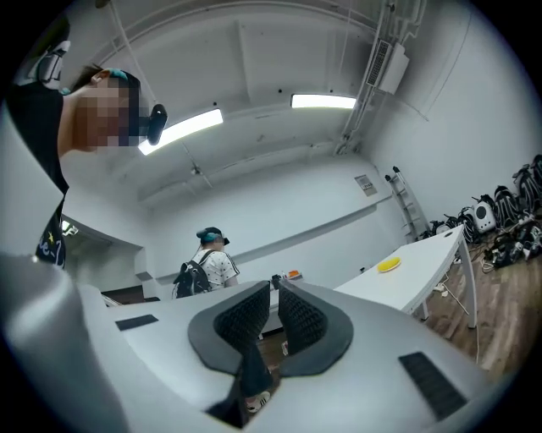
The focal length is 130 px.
**Question:** The surface at <191, 199> vs the surface at <167, 261>, which is nearer the lens? Reply in plain English.
**Answer:** In this photo, of the surface at <191, 199> and the surface at <167, 261>, the one closer to the camera is the surface at <167, 261>.

**Question:** How far apart, point to point, are the surface at <167, 261> and the surface at <359, 183>? Report lengths in feet. Roughly is fine. Reply in plain English.
**Answer:** A straight line from the surface at <167, 261> to the surface at <359, 183> would be 15 feet long.

**Question:** If I'm looking through this camera, how far away is the surface at <317, 139>? Report lengths in feet. Roughly is fine. Reply in plain English.
**Answer:** The surface at <317, 139> appears at a camera distance of 8 feet.

**Question:** What's the z-distance of the surface at <359, 183> from the camera? Report lengths in feet. Roughly is fine. Reply in plain English.
**Answer:** The depth of the surface at <359, 183> is 9 feet.

